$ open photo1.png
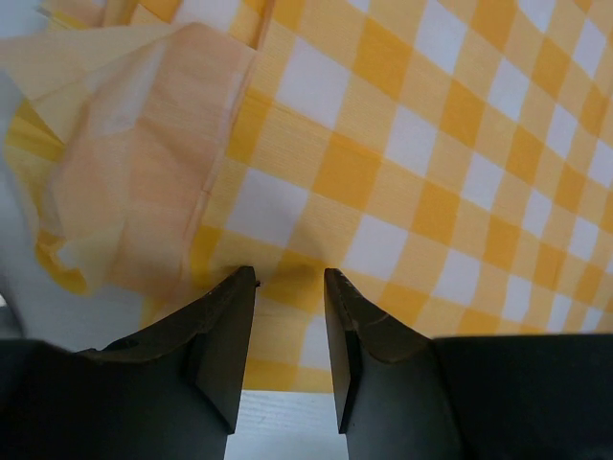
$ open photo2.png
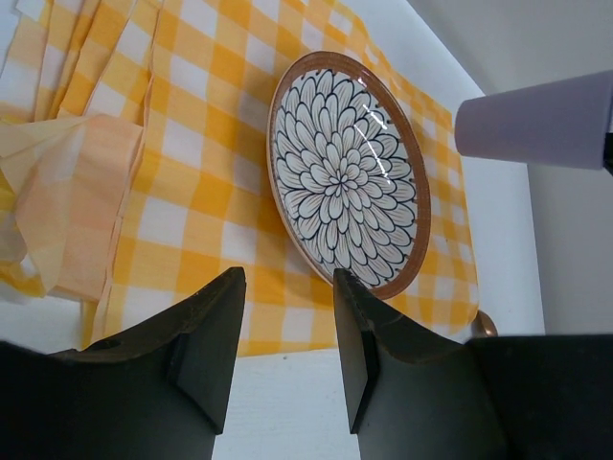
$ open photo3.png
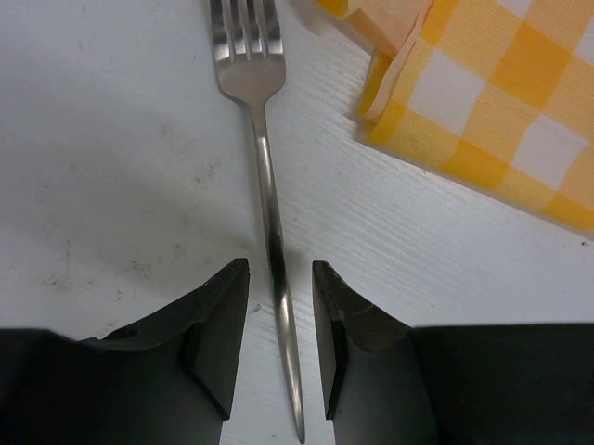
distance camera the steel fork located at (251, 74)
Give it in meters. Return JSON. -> {"value_m": 0.136}
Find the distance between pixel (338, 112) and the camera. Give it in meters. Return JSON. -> {"value_m": 0.148}
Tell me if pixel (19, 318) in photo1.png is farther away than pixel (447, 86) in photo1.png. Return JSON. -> {"value": false}
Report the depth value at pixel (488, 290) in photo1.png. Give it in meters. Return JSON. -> {"value_m": 0.204}
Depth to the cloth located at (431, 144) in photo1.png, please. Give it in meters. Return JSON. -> {"value_m": 0.173}
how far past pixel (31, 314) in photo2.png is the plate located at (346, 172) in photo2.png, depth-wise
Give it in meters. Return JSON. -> {"value_m": 0.161}
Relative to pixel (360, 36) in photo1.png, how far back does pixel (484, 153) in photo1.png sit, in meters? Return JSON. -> {"value_m": 0.042}
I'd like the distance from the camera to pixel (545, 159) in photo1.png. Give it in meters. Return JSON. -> {"value_m": 0.213}
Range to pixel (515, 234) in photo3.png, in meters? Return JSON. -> {"value_m": 0.172}
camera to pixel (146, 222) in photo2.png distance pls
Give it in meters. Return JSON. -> {"value_m": 0.206}
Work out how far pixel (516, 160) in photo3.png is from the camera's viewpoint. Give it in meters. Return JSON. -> {"value_m": 0.151}
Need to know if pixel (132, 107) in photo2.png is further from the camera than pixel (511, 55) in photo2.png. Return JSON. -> {"value": false}
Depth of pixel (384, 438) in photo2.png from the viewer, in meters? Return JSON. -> {"value_m": 0.072}
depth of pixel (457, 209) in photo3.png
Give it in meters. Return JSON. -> {"value_m": 0.165}
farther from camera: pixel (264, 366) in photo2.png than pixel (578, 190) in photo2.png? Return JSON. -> {"value": false}
